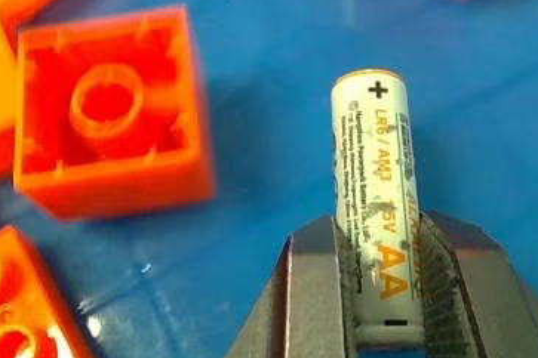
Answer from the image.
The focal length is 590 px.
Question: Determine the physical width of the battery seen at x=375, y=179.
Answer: About 14 mm.

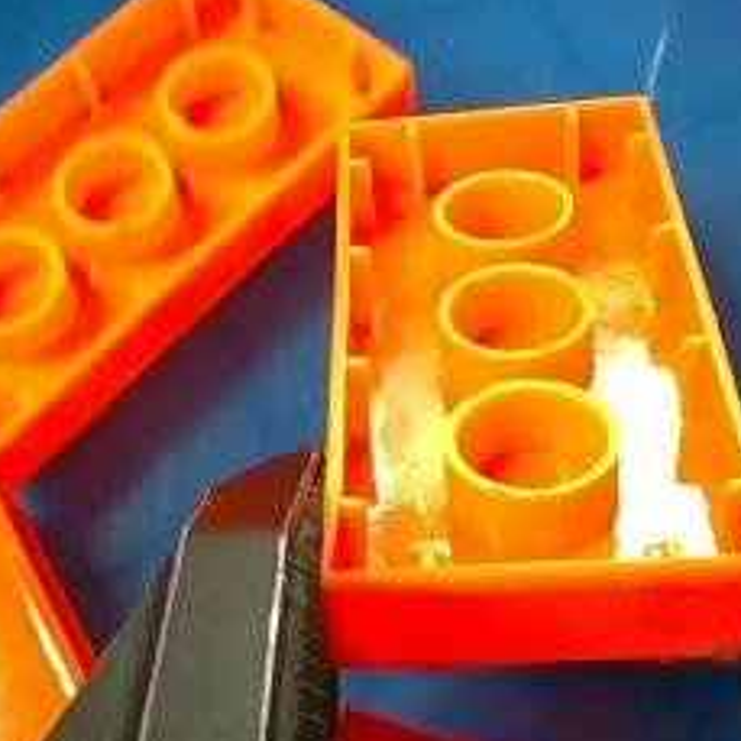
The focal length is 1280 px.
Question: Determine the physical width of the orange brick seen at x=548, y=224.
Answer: About 29 mm.

